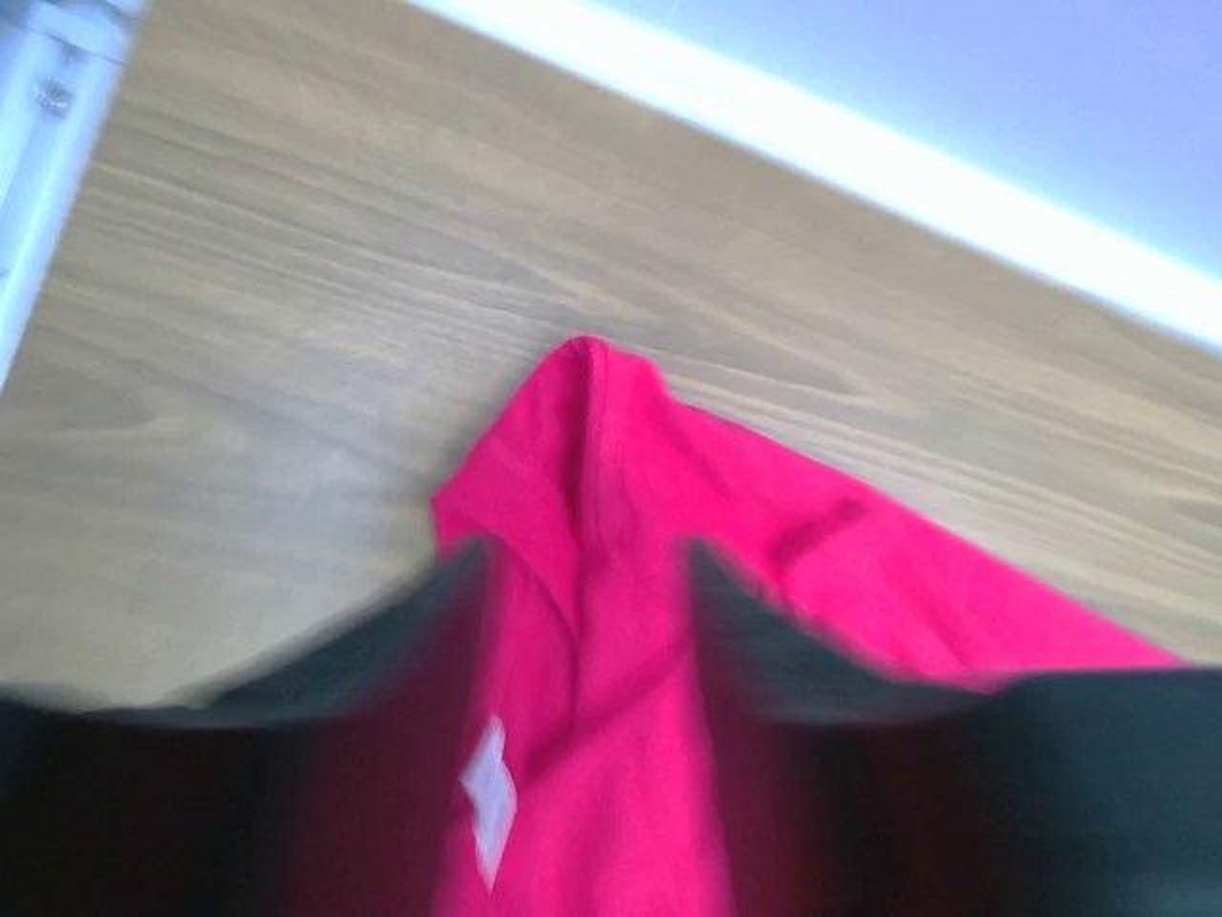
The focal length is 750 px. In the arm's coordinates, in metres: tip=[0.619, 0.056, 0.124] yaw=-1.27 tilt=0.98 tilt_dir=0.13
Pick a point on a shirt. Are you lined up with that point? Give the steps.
Shirt: pixel (629, 574)
Where the gripper would land if lowered straight down: (528, 539)
Error right in the picture ~ 0.033 m
Error up in the picture ~ -0.011 m
Picture right, in the arm's axes = (cos(yaw), sin(yaw)) = (cos(-1.27), sin(-1.27)) = (0.296, -0.955)
Picture up, in the arm's axes = (-sin(yaw), cos(yaw)) = (0.955, 0.296)
Move = error right * picture right + error up * picture up = 0.033 * (0.296, -0.955) + (-0.011) * (0.955, 0.296) = (-0.001, -0.035) m
Target = tip + move = (0.619, 0.056) + (-0.001, -0.035) = (0.618, 0.021) m
Length of the move = sqrt((-0.001)**2 + (-0.035)**2) = 0.035 m
Lined up (within 0.02 m)? 0.035 >= 0.02, so no
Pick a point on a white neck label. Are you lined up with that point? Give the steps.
White neck label: pixel (489, 793)
Where the gripper would land if lowered straight down: (528, 539)
Error right in the picture ~ -0.013 m
Error up in the picture ~ -0.081 m
Picture right, in the arm's axes = (cos(yaw), sin(yaw)) = (cos(-1.27), sin(-1.27)) = (0.296, -0.955)
Picture up, in the arm's axes = (-sin(yaw), cos(yaw)) = (0.955, 0.296)
Move = error right * picture right + error up * picture up = -0.013 * (0.296, -0.955) + (-0.081) * (0.955, 0.296) = (-0.081, -0.012) m
Target = tip + move = (0.619, 0.056) + (-0.081, -0.012) = (0.538, 0.044) m
Length of the move = sqrt((-0.081)**2 + (-0.012)**2) = 0.082 m
Lined up (within 0.02 m)? 0.082 >= 0.02, so no
